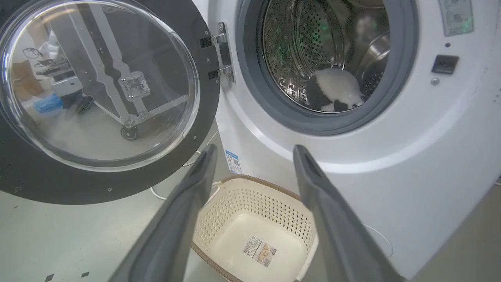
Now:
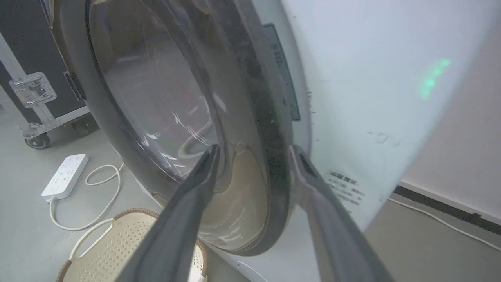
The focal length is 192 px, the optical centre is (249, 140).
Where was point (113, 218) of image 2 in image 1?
[221, 182]
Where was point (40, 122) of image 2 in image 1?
[137, 114]
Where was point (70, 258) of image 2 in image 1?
hidden
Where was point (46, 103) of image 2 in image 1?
[142, 98]
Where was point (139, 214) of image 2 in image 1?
[240, 180]
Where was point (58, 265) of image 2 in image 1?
hidden
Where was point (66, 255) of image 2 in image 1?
hidden
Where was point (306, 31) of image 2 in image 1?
out of view
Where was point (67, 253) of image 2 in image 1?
hidden
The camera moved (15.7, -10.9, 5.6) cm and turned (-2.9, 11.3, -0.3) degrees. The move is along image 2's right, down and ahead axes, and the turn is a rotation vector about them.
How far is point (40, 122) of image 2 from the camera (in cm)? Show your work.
In image 1: (137, 114)
Lens distortion: too large to triangulate
Depth ≈ 80.6 cm
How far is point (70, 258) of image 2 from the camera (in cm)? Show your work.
In image 1: hidden, so can't triangulate
Depth ≈ 39.9 cm
